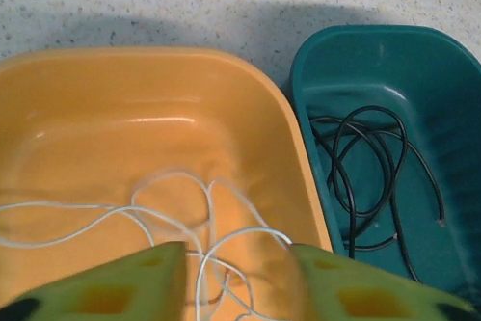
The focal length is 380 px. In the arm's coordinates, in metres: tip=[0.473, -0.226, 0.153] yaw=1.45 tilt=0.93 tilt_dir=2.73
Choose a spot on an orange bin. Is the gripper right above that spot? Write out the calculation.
Orange bin: pixel (67, 125)
Spot straight below the gripper: (152, 276)
Error right in the image: about -0.056 m
Error up in the image: about 0.079 m
Image right, in the arm's axes = (cos(yaw), sin(yaw)) = (cos(1.45), sin(1.45)) = (0.121, 0.993)
Image up, in the arm's axes = (-sin(yaw), cos(yaw)) = (-0.993, 0.121)
Move = error right * image right + error up * image up = -0.056 * (0.121, 0.993) + 0.079 * (-0.993, 0.121) = (-0.085, -0.046) m
Goal = tip + move = (0.473, -0.226) + (-0.085, -0.046) = (0.388, -0.272) m
Distance to move = sqrt((-0.085)^2 + (-0.046)^2) = 0.097 m
Lined up (within 0.02 m)? 0.097 >= 0.02, so no
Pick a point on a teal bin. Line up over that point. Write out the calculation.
Teal bin: pixel (412, 70)
Spot straight below the gripper: (152, 276)
Error right in the image: about 0.181 m
Error up in the image: about 0.151 m
Image right, in the arm's axes = (cos(yaw), sin(yaw)) = (cos(1.45), sin(1.45)) = (0.121, 0.993)
Image up, in the arm's axes = (-sin(yaw), cos(yaw)) = (-0.993, 0.121)
Move = error right * image right + error up * image up = 0.181 * (0.121, 0.993) + 0.151 * (-0.993, 0.121) = (-0.128, 0.198) m
Goal = tip + move = (0.473, -0.226) + (-0.128, 0.198) = (0.345, -0.028) m
Distance to move = sqrt((-0.128)^2 + 0.198^2) = 0.236 m
Lined up before moving (within 0.02 m)? 0.236 >= 0.02, so no
